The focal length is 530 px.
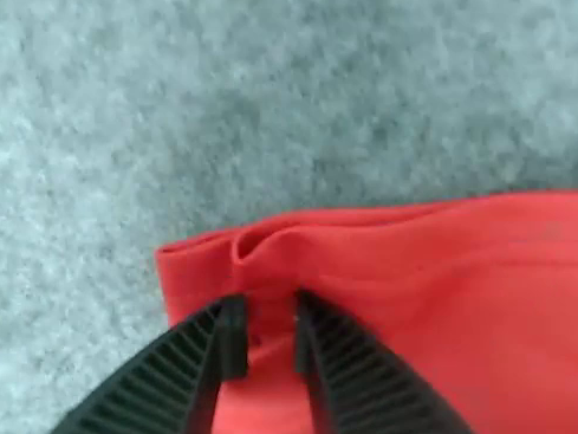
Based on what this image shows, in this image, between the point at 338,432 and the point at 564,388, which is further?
the point at 564,388

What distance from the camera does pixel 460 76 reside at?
0.114 m

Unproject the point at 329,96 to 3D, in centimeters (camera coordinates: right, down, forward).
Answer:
(0.9, -2.6, 11.6)

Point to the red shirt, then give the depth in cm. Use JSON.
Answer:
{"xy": [471, 292], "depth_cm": 11.8}

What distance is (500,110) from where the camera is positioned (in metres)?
0.114

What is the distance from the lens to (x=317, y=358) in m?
0.103

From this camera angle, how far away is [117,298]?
0.410 feet

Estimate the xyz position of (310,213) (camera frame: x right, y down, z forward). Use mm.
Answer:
(5, -1, 118)

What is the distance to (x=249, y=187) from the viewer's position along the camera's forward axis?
120 millimetres

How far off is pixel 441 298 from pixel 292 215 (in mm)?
38

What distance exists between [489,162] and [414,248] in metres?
0.025

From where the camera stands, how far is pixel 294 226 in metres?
0.116

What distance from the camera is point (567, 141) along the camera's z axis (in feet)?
0.375

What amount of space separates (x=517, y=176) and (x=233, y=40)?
0.223 feet

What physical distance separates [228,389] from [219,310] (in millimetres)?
21

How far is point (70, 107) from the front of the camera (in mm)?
120

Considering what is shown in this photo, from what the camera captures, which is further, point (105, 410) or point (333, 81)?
point (333, 81)
